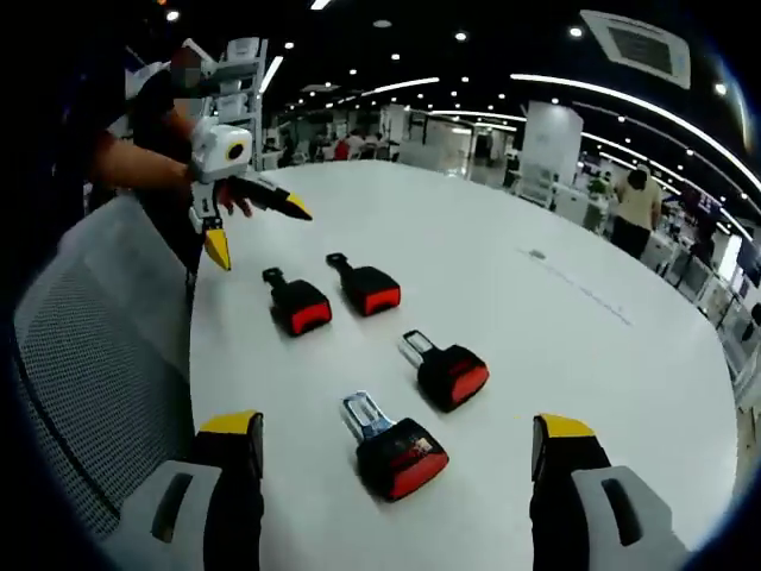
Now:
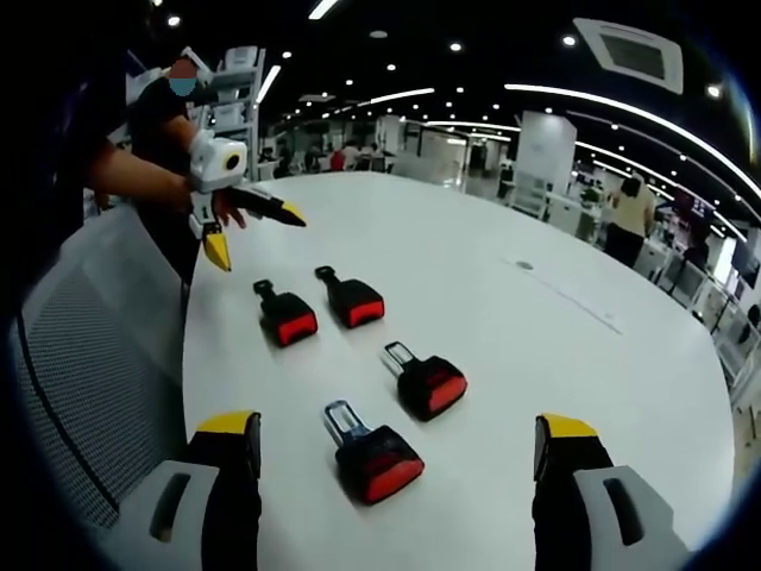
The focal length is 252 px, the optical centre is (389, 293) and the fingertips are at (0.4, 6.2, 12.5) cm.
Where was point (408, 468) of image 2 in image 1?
[433, 462]
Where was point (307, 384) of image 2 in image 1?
[322, 375]
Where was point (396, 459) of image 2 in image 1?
[421, 454]
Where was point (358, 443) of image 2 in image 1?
[379, 437]
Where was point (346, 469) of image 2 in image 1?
[367, 464]
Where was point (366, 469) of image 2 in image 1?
[389, 464]
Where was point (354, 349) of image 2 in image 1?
[371, 338]
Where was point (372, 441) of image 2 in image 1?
[395, 435]
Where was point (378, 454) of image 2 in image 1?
[401, 448]
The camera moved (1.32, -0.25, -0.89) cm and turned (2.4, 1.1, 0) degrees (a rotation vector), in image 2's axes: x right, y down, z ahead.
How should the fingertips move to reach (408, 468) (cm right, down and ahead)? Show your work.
Same point in image 1: (433, 462)
Lens distortion: too large to triangulate
Depth by eye: about 13.9 cm
Right of the camera: about 1.3 cm
Down from the camera: about 11.6 cm
Offset = (right, down, depth) - fingertips = (1.3, 11.6, 13.9) - (0.4, 6.2, 12.5) = (0.9, 5.4, 1.4) cm
If I closed now, would that point be between the fingertips? no
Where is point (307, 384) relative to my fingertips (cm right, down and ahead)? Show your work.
Same point in image 1: (322, 375)
Lens distortion: small
Without the rotation = (322, 375) rotated by (-2.4, -1.1, 0) degrees = (316, 387)
Parallax in x = 316 - 307 = 9 px, too small to triangulate
Depth by eye: about 21.7 cm
Right of the camera: about -7.7 cm
Down from the camera: about 8.5 cm
Offset = (right, down, depth) - fingertips = (-7.7, 8.5, 21.7) - (0.4, 6.2, 12.5) = (-8.1, 2.3, 9.2) cm
If I closed now, would that point be between the fingertips? no
